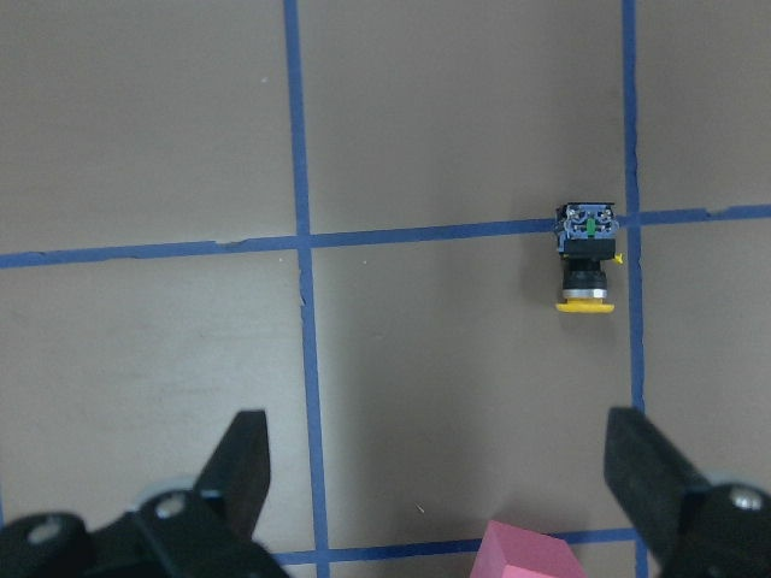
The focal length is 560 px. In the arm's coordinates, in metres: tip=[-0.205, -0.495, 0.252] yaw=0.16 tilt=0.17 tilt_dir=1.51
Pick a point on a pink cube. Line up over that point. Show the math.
Pink cube: pixel (512, 553)
Where the gripper would land: (406, 328)
Gap right in the picture ≈ 0.068 m
Gap up in the picture ≈ -0.148 m
Picture right, in the arm's axes = (cos(yaw), sin(yaw)) = (cos(0.16), sin(0.16)) = (0.987, 0.159)
Picture up, in the arm's axes = (-sin(yaw), cos(yaw)) = (-0.159, 0.987)
Move = gap right × picture right + gap up × picture up = 0.068 × (0.987, 0.159) + (-0.148) × (-0.159, 0.987) = (0.091, -0.135) m
Goal = tip + move = (-0.205, -0.495) + (0.091, -0.135) = (-0.114, -0.630) m
Distance to move = √(0.091² + (-0.135)²) = 0.163 m
Lined up to begin with (within 0.02 m)? 0.163 ≥ 0.02, so no
